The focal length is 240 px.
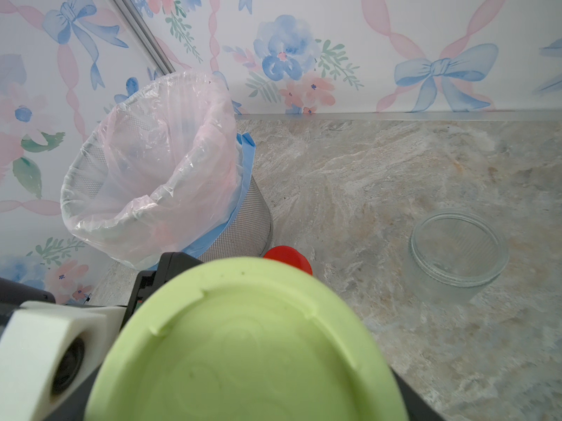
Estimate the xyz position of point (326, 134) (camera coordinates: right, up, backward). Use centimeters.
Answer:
(10.3, 17.2, -59.1)

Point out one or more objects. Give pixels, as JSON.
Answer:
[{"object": "red lid", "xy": [288, 254]}]

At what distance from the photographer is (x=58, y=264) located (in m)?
0.53

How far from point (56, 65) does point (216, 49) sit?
1.248 feet

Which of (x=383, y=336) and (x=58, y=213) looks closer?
(x=383, y=336)

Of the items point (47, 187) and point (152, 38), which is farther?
point (152, 38)

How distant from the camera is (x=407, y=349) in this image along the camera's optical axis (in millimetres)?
351

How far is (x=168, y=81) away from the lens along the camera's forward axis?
1.202 ft

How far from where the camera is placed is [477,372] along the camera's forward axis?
1.065ft

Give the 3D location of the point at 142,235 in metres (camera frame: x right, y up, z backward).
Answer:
(-0.156, -0.026, -0.246)

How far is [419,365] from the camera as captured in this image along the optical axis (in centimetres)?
33.9

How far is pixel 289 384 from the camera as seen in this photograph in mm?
64

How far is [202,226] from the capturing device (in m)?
0.28

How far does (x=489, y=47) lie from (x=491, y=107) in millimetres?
112

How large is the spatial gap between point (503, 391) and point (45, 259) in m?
0.86

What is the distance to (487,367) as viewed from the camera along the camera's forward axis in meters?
0.32

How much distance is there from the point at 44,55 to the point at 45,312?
2.285 feet

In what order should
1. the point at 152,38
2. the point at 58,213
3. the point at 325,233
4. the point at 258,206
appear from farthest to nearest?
1. the point at 152,38
2. the point at 58,213
3. the point at 325,233
4. the point at 258,206
